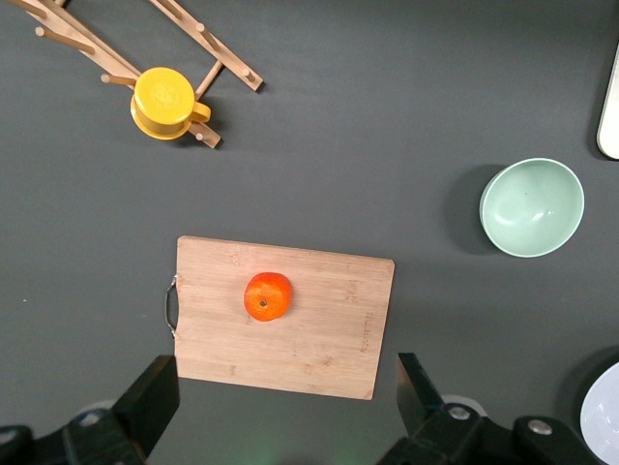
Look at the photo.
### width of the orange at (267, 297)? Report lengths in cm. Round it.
Around 7 cm.

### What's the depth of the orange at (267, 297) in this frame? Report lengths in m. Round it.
Around 0.52 m.

